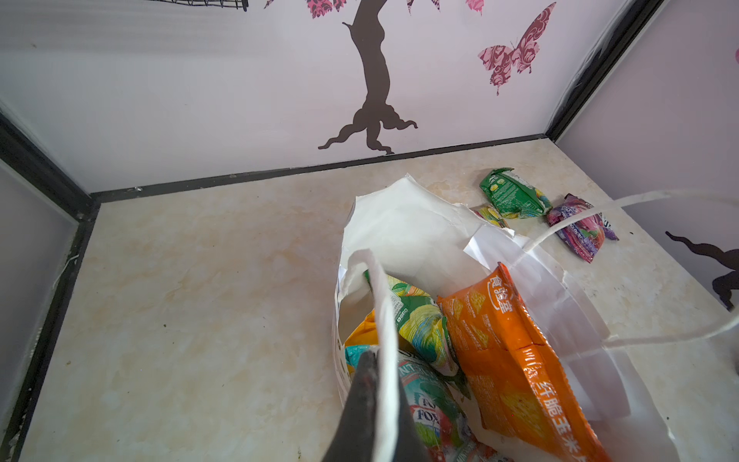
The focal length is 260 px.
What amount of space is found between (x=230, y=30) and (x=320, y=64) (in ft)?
0.481

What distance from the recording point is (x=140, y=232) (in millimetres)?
452

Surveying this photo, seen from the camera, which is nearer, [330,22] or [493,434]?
[493,434]

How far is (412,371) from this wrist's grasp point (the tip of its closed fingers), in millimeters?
175

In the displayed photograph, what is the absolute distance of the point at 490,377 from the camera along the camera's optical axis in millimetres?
231

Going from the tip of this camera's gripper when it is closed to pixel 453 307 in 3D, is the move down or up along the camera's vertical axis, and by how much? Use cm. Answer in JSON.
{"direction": "down", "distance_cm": 3.1}

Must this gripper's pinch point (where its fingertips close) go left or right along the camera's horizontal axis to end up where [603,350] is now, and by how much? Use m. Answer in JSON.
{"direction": "right", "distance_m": 0.156}

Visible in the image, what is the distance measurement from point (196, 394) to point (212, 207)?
298 millimetres

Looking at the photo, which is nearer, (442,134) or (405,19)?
(405,19)

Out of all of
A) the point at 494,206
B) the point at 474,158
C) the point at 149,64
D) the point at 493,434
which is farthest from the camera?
the point at 474,158

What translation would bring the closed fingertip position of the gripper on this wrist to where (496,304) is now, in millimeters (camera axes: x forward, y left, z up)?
(118, -102, -13)

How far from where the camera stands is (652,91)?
23.79 inches

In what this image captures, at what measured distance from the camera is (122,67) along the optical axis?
382mm

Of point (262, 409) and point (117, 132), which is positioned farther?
point (117, 132)

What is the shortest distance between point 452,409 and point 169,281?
44.0cm

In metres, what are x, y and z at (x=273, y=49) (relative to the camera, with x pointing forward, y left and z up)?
(0.431, 0.166, 0.271)

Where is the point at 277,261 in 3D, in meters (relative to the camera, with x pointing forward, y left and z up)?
(0.453, 0.166, -0.064)

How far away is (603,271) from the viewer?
1.722 ft

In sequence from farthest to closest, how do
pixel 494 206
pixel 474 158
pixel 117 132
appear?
pixel 474 158, pixel 494 206, pixel 117 132

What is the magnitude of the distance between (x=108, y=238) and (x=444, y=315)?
55.5 centimetres

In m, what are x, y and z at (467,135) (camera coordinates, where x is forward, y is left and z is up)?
(0.739, -0.272, 0.232)

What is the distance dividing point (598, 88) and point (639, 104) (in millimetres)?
107

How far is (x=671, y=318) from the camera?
0.480m

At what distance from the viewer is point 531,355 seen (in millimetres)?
193

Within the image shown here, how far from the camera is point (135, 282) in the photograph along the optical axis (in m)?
0.404

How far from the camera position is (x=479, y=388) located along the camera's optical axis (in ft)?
0.813

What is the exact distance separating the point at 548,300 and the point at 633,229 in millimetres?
612
